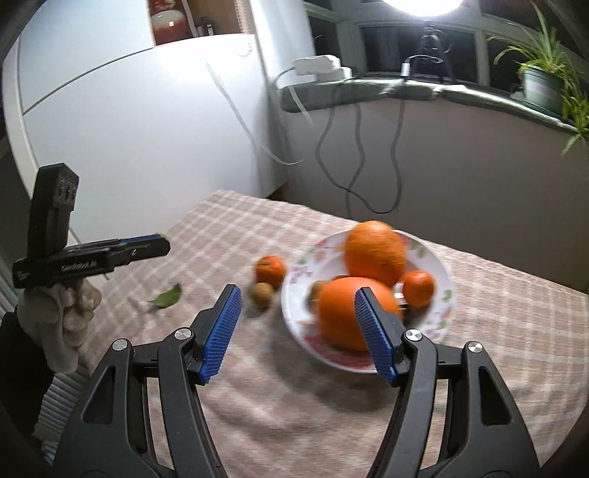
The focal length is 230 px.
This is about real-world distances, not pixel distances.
distance the spot at (x=330, y=237) to the spot at (x=291, y=61) - 0.67 m.
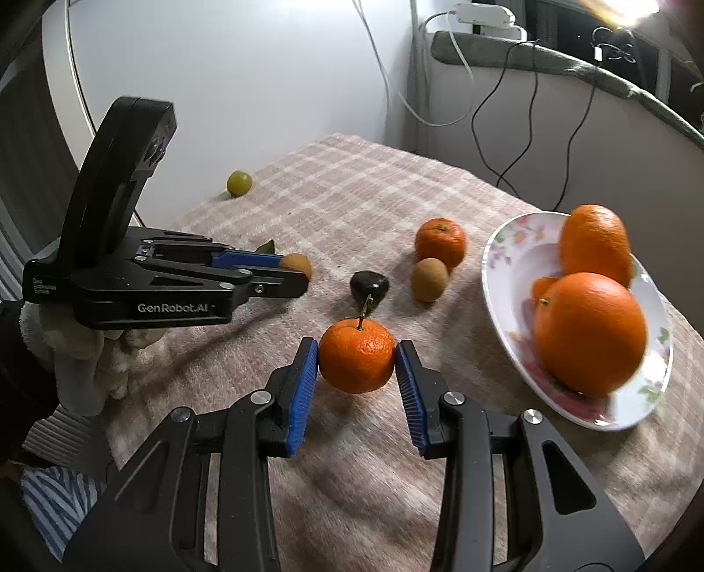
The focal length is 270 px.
distance the spot at (x=186, y=415) to the spot at (x=312, y=116) - 0.47 m.
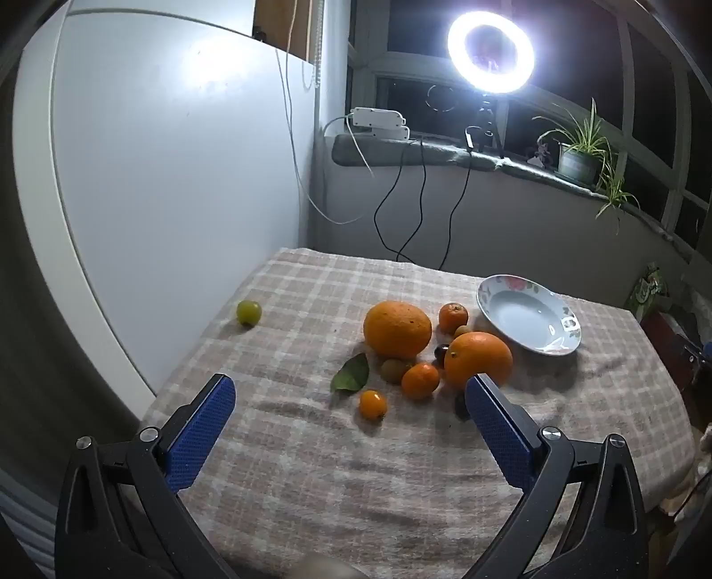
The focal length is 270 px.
distance the spot at (x=485, y=95) to the spot at (x=344, y=161) - 0.48 m.
